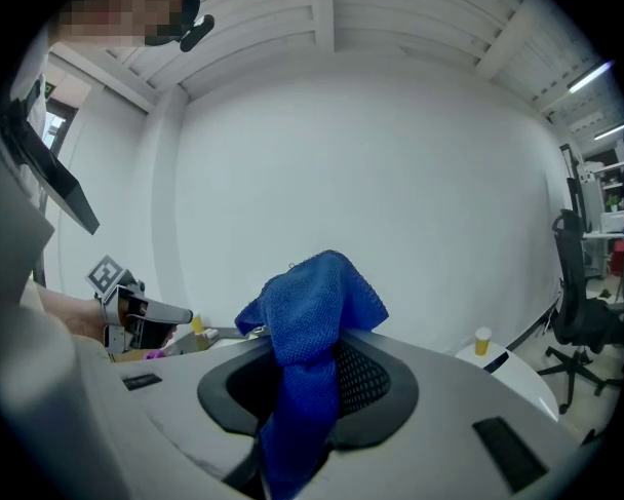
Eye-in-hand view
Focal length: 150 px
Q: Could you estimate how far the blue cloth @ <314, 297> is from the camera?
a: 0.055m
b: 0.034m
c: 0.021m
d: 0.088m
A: d
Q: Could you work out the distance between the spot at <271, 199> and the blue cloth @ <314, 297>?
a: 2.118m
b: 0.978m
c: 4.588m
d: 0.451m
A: b
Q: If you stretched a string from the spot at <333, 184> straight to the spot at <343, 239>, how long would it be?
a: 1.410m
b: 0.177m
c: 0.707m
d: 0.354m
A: d
